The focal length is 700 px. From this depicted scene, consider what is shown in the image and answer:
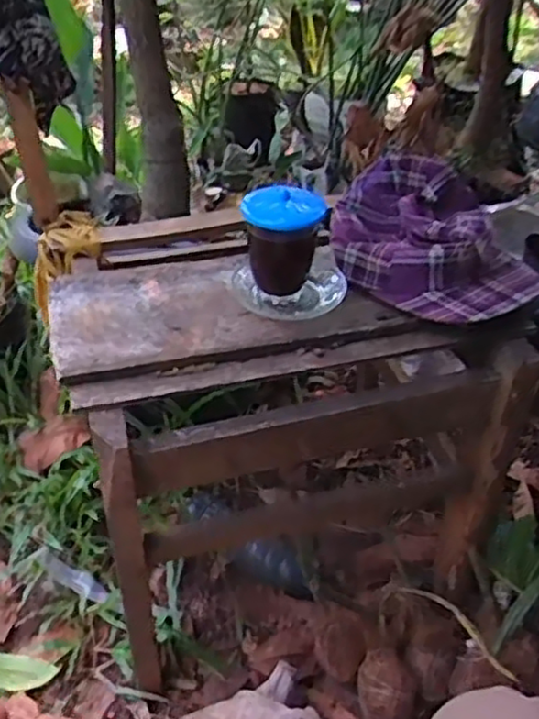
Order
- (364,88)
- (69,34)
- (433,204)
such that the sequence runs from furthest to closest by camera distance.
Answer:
(364,88), (69,34), (433,204)

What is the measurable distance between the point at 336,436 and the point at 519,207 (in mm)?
1351

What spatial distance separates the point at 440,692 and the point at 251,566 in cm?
30.3

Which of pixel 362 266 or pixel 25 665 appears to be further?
pixel 25 665

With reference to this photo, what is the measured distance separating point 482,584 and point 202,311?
0.50 metres

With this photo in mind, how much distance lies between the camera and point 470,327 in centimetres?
70.7

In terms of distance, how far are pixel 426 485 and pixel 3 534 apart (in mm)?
648

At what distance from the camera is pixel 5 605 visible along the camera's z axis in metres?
0.94

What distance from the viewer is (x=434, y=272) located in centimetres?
73.6

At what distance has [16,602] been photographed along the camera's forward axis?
0.95 metres

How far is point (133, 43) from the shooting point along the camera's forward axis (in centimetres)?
109.6

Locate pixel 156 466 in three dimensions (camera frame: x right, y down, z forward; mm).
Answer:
(-105, 99, 644)

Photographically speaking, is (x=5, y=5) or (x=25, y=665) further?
(x=25, y=665)

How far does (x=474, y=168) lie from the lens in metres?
2.04

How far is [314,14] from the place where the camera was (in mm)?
2284

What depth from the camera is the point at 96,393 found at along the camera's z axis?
0.64 m

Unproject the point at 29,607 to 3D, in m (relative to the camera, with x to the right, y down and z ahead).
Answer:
(-0.327, 0.338, 0.937)

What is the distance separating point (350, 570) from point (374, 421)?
1.197 feet

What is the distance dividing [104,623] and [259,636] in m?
0.21

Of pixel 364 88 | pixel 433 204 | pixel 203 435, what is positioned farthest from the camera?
pixel 364 88

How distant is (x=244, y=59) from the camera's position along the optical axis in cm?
210.0

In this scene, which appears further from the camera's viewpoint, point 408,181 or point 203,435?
point 408,181

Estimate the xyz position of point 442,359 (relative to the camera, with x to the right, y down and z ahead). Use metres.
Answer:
(0.178, 0.000, 0.726)
